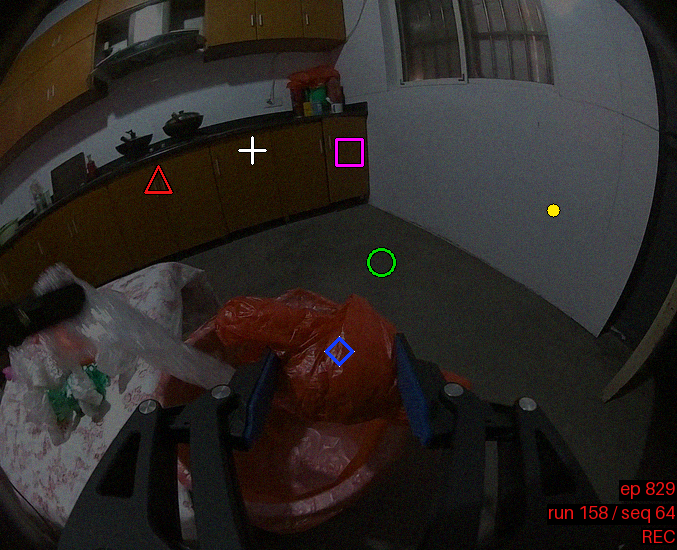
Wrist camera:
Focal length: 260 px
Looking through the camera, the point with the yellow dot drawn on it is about 0.83 metres away.
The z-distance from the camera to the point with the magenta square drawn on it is 1.83 metres.
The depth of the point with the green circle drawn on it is 1.37 metres.
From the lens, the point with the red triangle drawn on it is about 1.28 metres away.
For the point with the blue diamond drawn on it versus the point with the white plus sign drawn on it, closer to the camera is the point with the blue diamond drawn on it.
